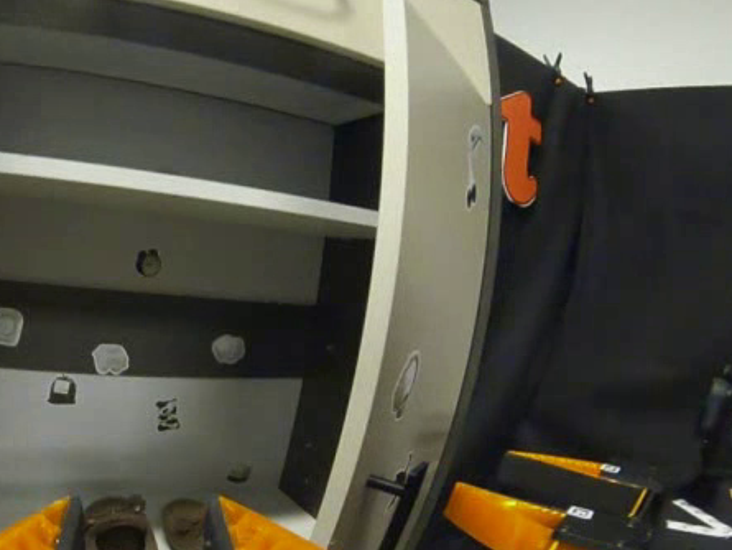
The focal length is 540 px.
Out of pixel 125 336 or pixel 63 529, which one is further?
pixel 125 336

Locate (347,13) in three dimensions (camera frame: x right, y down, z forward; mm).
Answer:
(5, -274, 447)

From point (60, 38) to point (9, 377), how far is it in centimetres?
45.4

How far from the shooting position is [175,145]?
2.020 feet

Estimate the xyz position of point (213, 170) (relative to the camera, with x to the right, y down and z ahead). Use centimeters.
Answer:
(-19.3, -15.5, 64.8)

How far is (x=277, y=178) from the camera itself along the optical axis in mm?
703

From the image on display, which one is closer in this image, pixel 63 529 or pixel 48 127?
pixel 63 529

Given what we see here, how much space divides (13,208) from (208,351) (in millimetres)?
323

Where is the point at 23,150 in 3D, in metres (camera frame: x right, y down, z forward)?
(-0.391, -0.173, 0.506)

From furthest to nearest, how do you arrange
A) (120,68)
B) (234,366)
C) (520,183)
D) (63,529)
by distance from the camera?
1. (520,183)
2. (234,366)
3. (120,68)
4. (63,529)

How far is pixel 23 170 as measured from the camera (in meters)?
0.304

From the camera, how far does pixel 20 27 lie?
1.215 feet

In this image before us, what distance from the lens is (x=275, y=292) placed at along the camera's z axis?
70.4 cm

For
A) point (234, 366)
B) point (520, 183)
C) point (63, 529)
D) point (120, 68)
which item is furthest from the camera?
point (520, 183)

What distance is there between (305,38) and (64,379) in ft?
1.684

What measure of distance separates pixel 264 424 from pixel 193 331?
0.193 meters

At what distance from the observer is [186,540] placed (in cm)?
51.7

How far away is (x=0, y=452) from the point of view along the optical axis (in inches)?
19.82

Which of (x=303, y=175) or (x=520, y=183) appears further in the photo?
(x=520, y=183)

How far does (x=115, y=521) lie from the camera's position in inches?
16.25

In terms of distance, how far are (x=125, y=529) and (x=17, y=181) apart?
0.396 metres

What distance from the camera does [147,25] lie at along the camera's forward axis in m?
0.385

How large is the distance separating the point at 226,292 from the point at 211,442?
0.784 feet
